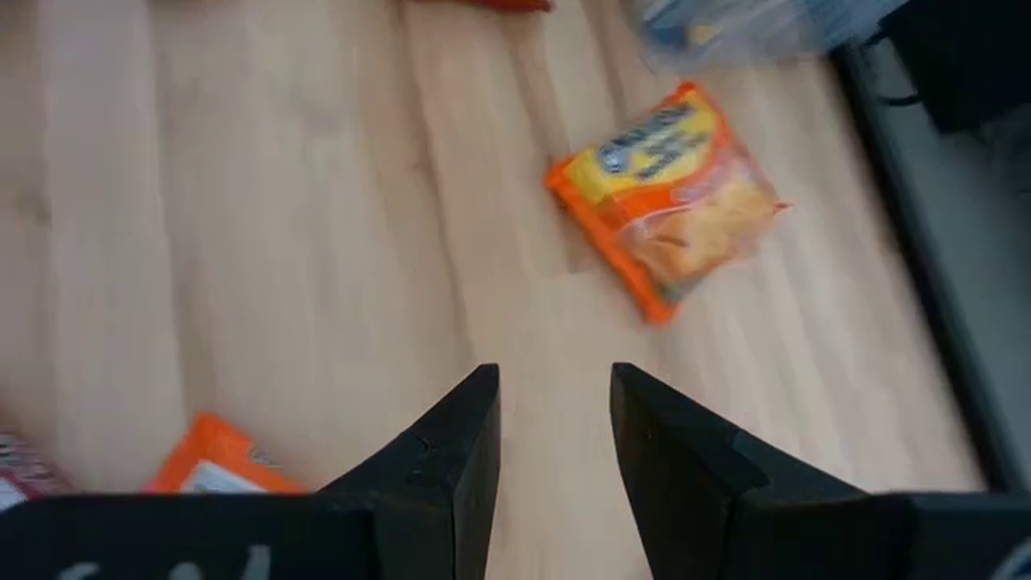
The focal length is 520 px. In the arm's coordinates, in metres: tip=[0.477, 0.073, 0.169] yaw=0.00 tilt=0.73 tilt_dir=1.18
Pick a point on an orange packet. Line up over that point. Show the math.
Orange packet: at (669, 192)
Where the gripper would land: (422, 427)
Offset right in the image: about 0.141 m
Offset up in the image: about 0.142 m
Image right, in the arm's axes = (cos(yaw), sin(yaw)) = (cos(0.00), sin(0.00)) = (1.000, 0.000)
Image up, in the arm's axes = (-sin(yaw), cos(yaw)) = (0.000, 1.000)
Move = offset right * image right + offset up * image up = 0.141 * (1.000, 0.000) + 0.142 * (0.000, 1.000) = (0.141, 0.142) m
Target = tip + move = (0.477, 0.073) + (0.141, 0.142) = (0.618, 0.215) m
Length of the move = sqrt(0.141^2 + 0.142^2) = 0.200 m
Lined up before the move (within 0.02 m)? 0.200 >= 0.02, so no
